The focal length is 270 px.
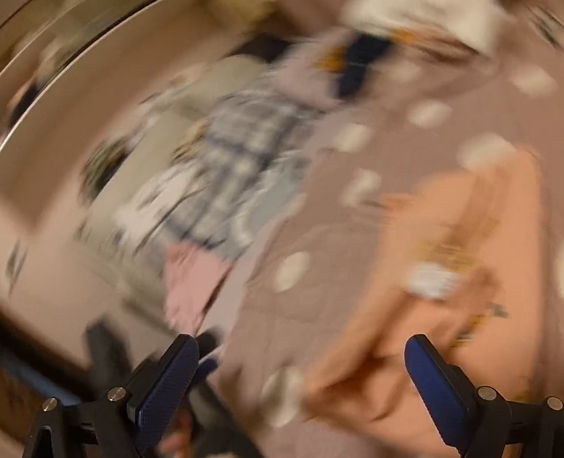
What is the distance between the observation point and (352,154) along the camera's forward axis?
0.468m

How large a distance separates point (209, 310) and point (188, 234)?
0.815ft

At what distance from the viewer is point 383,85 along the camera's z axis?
48.0 centimetres

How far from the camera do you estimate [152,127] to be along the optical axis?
1.040 meters

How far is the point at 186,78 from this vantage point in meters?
1.170

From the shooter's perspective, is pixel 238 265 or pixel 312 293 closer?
pixel 312 293

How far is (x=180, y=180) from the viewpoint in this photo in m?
0.748

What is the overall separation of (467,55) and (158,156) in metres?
0.982

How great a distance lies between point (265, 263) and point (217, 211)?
294mm

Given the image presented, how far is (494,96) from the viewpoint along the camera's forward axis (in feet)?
0.871

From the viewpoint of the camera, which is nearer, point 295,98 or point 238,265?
point 238,265

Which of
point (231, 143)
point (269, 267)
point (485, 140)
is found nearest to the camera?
point (485, 140)

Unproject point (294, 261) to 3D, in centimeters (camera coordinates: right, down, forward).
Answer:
(1.8, 4.7, 39.5)

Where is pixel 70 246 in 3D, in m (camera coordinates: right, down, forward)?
(-0.895, 0.040, 0.895)

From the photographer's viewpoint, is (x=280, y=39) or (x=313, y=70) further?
(x=280, y=39)

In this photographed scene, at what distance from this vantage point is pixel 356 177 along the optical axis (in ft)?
1.333

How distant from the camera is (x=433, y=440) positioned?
0.319 feet

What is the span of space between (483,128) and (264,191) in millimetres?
517

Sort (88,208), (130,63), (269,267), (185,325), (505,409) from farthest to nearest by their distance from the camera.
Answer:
(130,63) → (88,208) → (185,325) → (269,267) → (505,409)

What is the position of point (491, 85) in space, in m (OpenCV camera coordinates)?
(0.309, -0.236, 0.283)

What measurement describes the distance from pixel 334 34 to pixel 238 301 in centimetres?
99.7

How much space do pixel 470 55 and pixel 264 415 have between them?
65.5 cm
